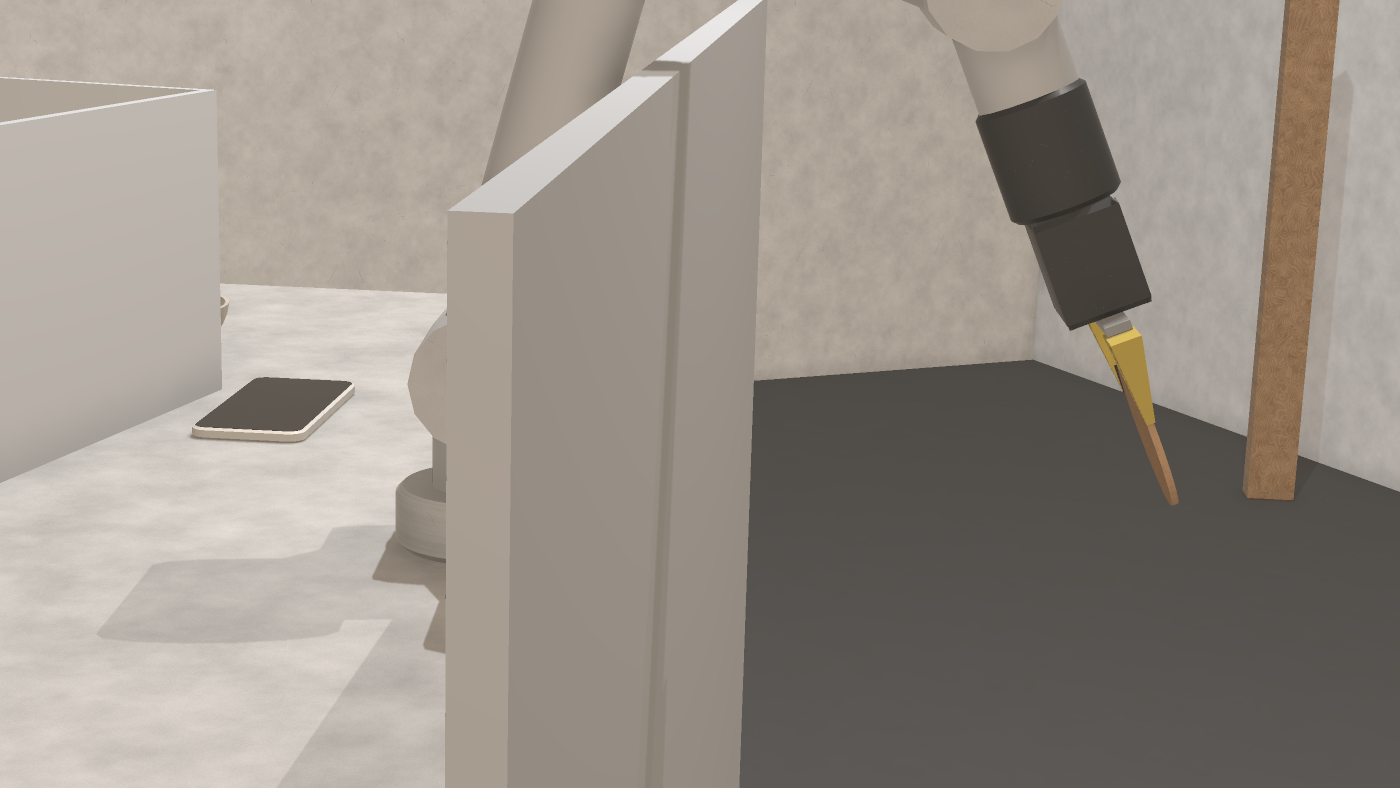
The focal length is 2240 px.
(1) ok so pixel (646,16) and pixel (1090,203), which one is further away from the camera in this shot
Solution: Pixel (646,16)
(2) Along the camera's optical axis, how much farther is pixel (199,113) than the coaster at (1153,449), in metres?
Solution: About 0.33 meters
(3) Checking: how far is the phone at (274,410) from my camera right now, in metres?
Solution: About 1.56 meters
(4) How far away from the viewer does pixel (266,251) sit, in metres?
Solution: About 4.82 meters
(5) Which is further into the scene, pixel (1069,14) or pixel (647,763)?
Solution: Pixel (1069,14)
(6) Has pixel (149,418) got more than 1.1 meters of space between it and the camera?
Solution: Yep
